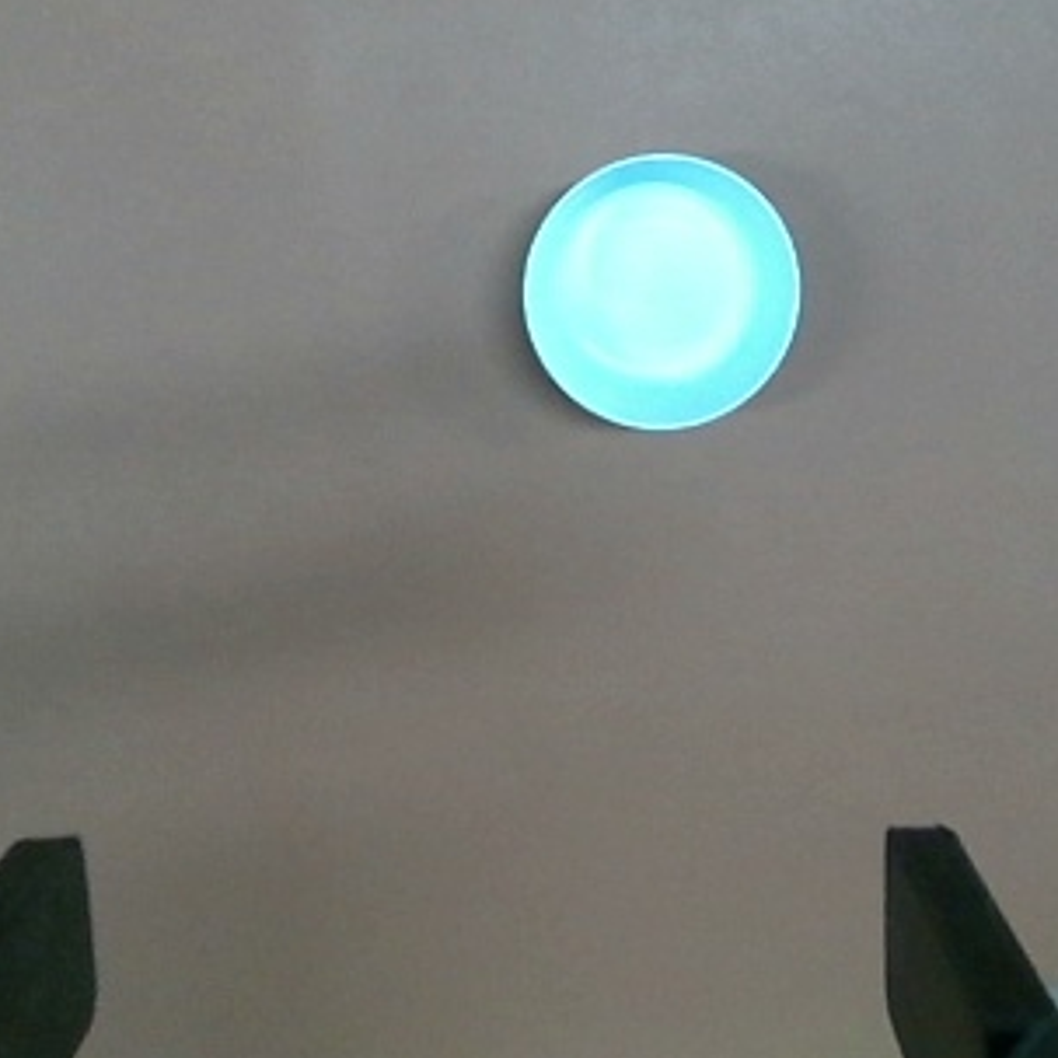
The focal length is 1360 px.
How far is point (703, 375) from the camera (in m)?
0.628
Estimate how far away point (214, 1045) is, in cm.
68.6
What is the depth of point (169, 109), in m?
0.620
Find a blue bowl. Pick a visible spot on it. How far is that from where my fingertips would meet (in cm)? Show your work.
Where the fingertips would meet: pixel (489, 853), depth: about 16.4 cm
Blue bowl: pixel (658, 277), depth: about 63.1 cm
Ahead = object depth - fingertip depth = 63.1 - 16.4 = 46.7 cm
Right of the fingertips: about 4.8 cm
Down from the fingertips: about -9.9 cm
Total distance = sqrt(ahead^2 + right^2 + down^2) = sqrt(46.7^2 + 4.8^2 + (-9.9)^2) = 48.0 cm
